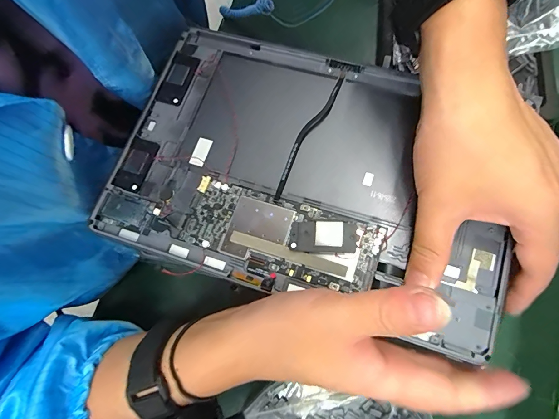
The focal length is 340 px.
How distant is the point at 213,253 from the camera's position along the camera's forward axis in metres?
0.22

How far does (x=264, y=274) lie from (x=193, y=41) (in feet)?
0.61

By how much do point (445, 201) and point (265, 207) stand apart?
10.7cm

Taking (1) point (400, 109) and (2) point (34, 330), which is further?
(2) point (34, 330)

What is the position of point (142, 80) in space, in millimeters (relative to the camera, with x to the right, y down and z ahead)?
(-90, -86, 237)

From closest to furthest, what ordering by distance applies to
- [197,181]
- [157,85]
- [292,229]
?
[292,229] < [197,181] < [157,85]

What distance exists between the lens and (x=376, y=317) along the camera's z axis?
144 mm

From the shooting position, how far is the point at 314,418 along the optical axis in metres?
0.27

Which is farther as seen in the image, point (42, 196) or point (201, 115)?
point (201, 115)

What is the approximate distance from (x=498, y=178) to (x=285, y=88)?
1.027ft

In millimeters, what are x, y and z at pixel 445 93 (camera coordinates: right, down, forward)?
(74, -52, 145)

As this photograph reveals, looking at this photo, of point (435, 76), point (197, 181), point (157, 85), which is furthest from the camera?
point (157, 85)

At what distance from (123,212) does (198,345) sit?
103mm

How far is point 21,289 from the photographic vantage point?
0.21 metres

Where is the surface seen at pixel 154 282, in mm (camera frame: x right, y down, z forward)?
(-117, 70, 337)

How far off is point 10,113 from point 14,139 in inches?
0.46

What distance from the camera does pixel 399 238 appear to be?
199 millimetres

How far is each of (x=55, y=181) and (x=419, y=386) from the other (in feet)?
0.71

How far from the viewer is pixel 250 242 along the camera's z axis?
21.2 centimetres

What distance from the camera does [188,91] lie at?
255mm

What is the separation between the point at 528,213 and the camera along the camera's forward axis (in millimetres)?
149

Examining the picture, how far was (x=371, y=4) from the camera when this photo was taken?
1.175 ft

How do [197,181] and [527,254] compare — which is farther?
[197,181]
